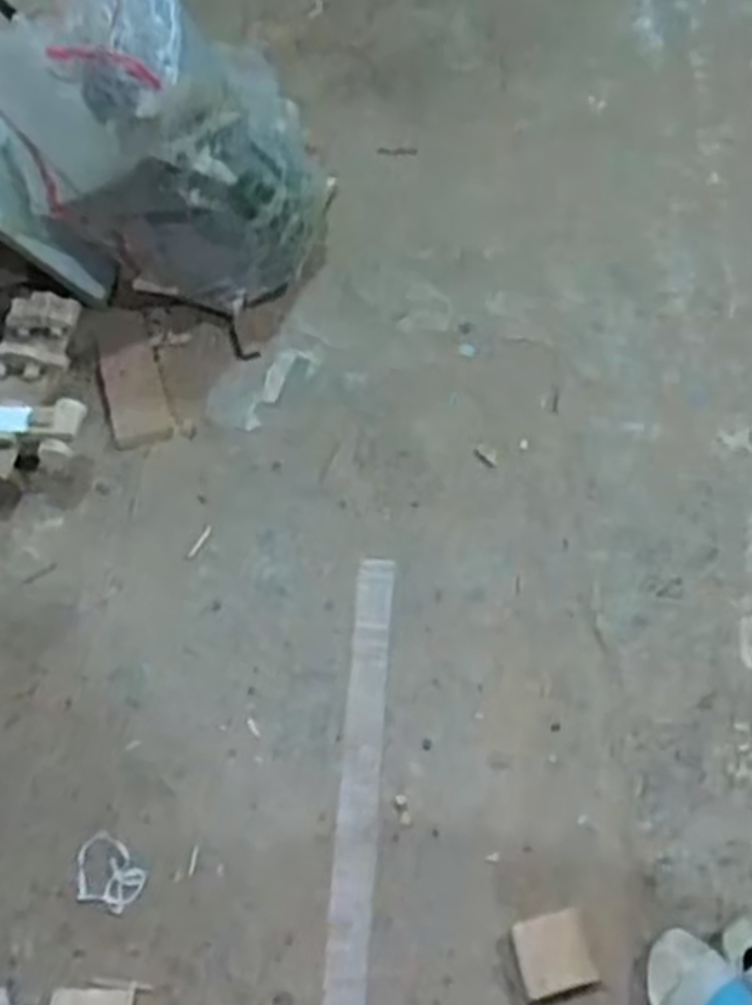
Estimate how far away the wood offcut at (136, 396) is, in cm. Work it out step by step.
Endpoints: (122, 346), (148, 444)
Physical span: about 16.2 cm
Span in the image = sqrt((148 - 122)^2 + (444 - 346)^2) = 101 px
Focal length: about 1020 px
Depth = focal length * physical span / span in the image = 1020 * 16.2 / 101 = 163.6 cm
